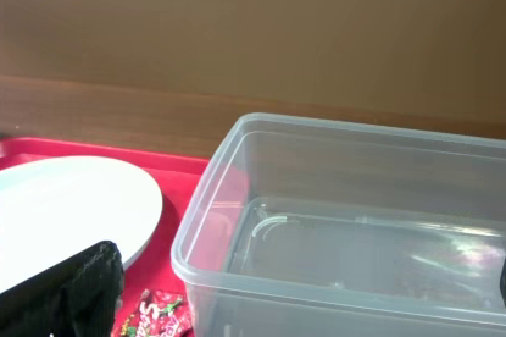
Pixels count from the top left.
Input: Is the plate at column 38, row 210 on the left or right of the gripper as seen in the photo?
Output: My answer: left.
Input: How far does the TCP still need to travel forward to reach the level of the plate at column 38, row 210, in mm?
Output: That'd be 212 millimeters.
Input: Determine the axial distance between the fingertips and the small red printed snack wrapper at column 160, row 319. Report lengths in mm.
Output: 109 millimeters.
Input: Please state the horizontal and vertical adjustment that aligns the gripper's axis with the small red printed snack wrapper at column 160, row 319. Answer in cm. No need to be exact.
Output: Shift 10 centimeters left and 16 centimeters down.
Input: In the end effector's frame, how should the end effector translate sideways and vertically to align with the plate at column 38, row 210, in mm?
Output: It's 248 millimeters left and 153 millimeters down in the gripper's frame.
